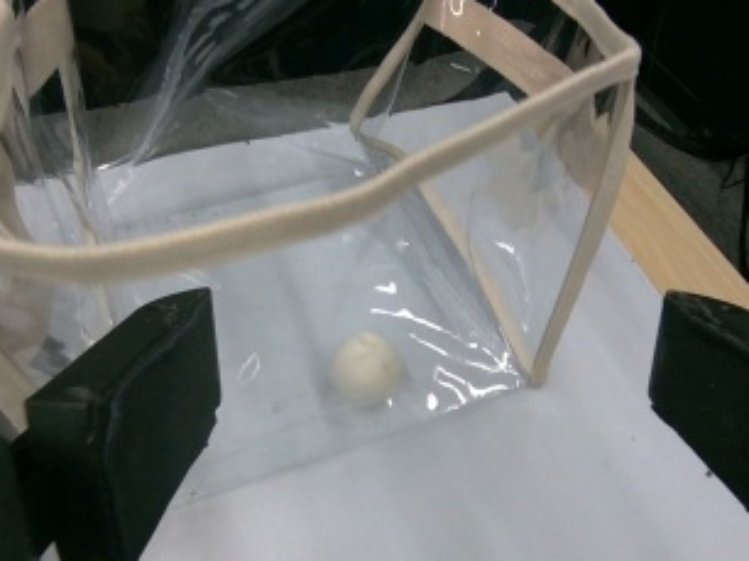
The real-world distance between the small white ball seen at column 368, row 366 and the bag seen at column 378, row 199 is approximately 210 millimeters.
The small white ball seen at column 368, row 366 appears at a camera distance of 330 millimeters.
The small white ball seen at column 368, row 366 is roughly 43 millimeters across.
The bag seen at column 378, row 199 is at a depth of 133 millimeters.
